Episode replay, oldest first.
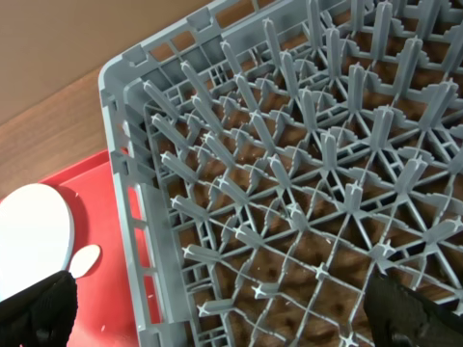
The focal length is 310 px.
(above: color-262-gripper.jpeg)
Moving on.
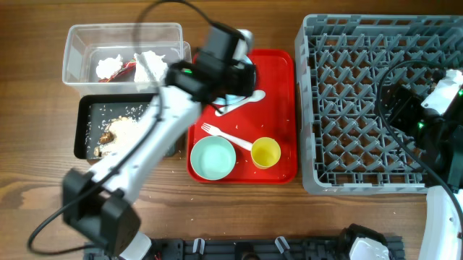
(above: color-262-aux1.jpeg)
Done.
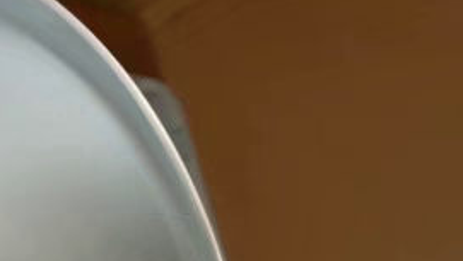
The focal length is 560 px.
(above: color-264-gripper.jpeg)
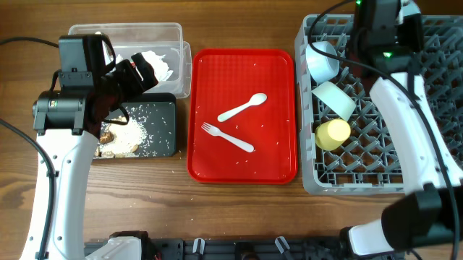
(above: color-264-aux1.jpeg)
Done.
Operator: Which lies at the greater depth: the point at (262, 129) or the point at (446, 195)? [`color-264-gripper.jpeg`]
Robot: the point at (262, 129)
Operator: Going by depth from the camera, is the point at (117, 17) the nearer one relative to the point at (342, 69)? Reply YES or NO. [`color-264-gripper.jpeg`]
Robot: NO
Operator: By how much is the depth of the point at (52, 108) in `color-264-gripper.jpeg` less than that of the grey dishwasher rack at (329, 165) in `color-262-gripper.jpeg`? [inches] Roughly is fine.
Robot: 8 inches
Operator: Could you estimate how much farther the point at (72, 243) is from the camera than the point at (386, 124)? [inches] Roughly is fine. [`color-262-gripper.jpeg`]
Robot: 5 inches
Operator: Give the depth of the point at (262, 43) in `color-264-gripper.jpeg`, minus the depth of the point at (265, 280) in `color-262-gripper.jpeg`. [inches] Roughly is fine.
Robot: 8 inches
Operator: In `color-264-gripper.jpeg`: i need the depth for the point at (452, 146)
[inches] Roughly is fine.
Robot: 18 inches
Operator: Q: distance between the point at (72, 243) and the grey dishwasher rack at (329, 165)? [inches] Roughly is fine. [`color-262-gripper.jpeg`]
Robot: 14 inches
